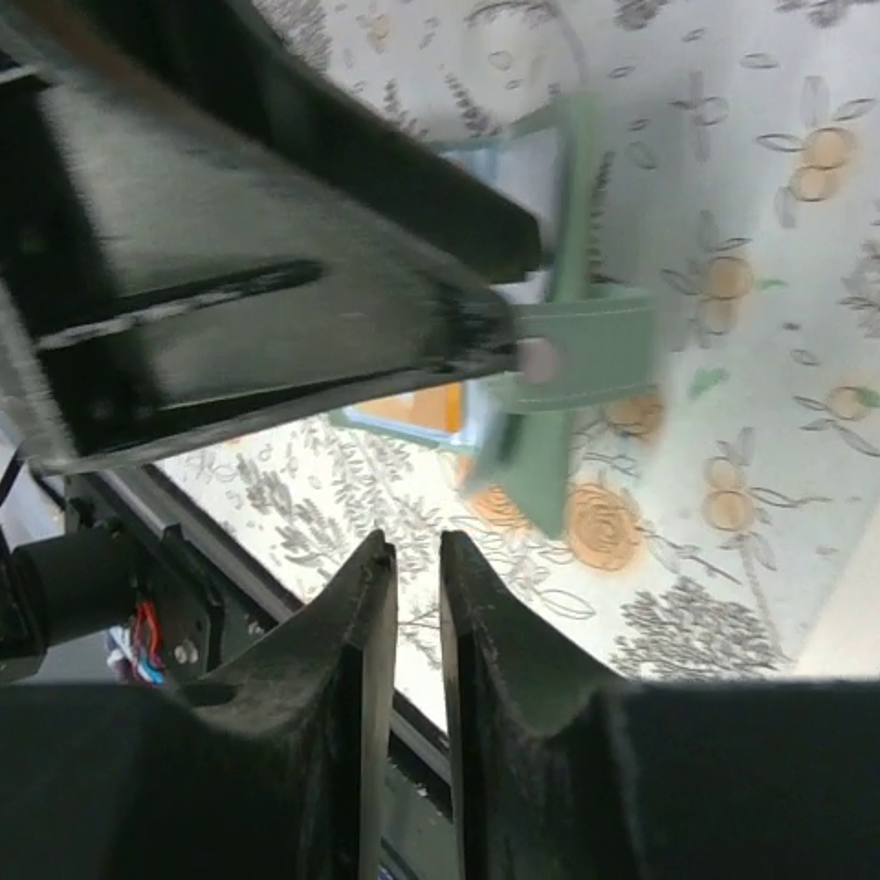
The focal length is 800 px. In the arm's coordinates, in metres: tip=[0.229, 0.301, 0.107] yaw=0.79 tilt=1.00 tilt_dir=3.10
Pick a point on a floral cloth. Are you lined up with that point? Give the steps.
Floral cloth: pixel (833, 129)
Going straight down, the gripper lands at: (690, 463)
Gap right in the picture ≈ 0.031 m
Gap up in the picture ≈ 0.083 m
Picture right, in the arm's axes = (cos(yaw), sin(yaw)) = (cos(0.79), sin(0.79)) = (0.704, 0.710)
Picture up, in the arm's axes = (-sin(yaw), cos(yaw)) = (-0.710, 0.704)
Move = gap right × picture right + gap up × picture up = 0.031 × (0.704, 0.710) + 0.083 × (-0.710, 0.704) = (-0.037, 0.080) m
Target = tip + move = (0.229, 0.301) + (-0.037, 0.080) = (0.192, 0.381) m
Length of the move = √((-0.037)² + 0.080²) = 0.088 m
Lined up (within 0.02 m)? 0.088 ≥ 0.02, so no
